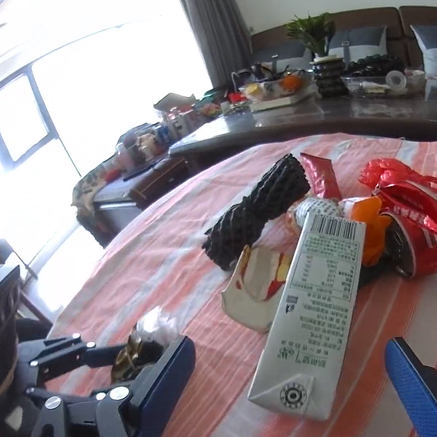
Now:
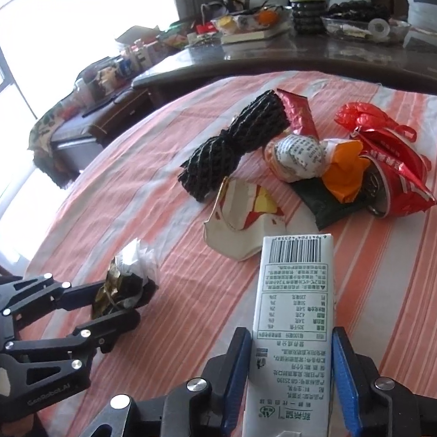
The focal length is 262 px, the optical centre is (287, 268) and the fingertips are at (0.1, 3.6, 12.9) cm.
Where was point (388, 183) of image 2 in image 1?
[411, 240]
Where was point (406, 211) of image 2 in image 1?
[434, 267]
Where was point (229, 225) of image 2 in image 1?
[251, 295]
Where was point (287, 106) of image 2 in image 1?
[309, 169]
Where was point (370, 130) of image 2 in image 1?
[391, 185]
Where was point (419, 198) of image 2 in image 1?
out of view
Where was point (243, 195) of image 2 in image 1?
[265, 264]
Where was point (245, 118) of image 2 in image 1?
[264, 183]
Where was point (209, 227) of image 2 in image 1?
[228, 296]
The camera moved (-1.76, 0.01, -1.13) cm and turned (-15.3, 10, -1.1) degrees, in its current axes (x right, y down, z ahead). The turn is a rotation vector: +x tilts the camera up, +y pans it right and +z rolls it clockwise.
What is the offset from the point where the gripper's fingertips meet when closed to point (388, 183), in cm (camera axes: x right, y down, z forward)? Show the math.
Same point in image 1: (411, 240)
Lens distortion: significant, but it mostly cancels in the depth
With the camera's turn undone = (411, 240) rotated by (15.3, -10, 1.1) degrees = (366, 172)
Parallax in x = 366 - 388 = -22 px
Pixels from centre = 366 - 287 = 79 px
Depth = (focal length * move right - pixels from centre * move ahead) / parallax = (262 * (-1.76) - 79 * (-1.13)) / (-22) = (-461.12 - (-89.27)) / (-22) = -371.85 / (-22) = 16.9 cm
Right of the camera ~ 7.2 cm
Down from the camera ~ -6.0 cm
Offset = (right, down, depth) - fingertips = (7.2, -6.0, 16.9) - (0.1, 3.6, 12.9) = (7.1, -9.6, 4.0) cm
Is that point where the fingertips would close? no
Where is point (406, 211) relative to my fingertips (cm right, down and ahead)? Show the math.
Same point in image 1: (434, 267)
Lens distortion: too large to triangulate
Estimated depth ~ 18.5 cm
Right of the camera ~ 9.2 cm
Down from the camera ~ -4.4 cm
Offset = (right, down, depth) - fingertips = (9.2, -4.4, 18.5) - (0.1, 3.6, 12.9) = (9.1, -8.0, 5.6) cm
Is that point where the fingertips would close? no
